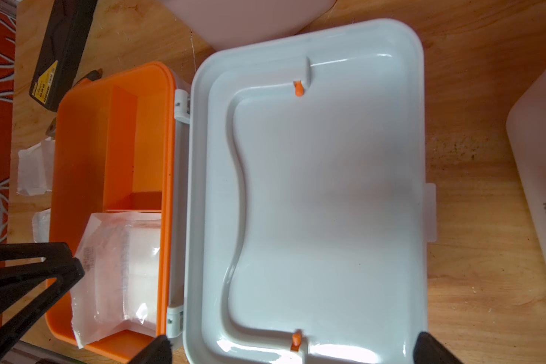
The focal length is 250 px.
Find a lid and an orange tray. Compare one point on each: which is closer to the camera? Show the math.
Lid: at (313, 198), depth ~ 18.1 cm
Orange tray: at (114, 152), depth ~ 23.4 cm
Comparison: 18.1 < 23.4
Closer: lid
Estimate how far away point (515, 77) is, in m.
0.21
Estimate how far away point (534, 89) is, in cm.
16.0
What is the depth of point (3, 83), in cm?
59.6
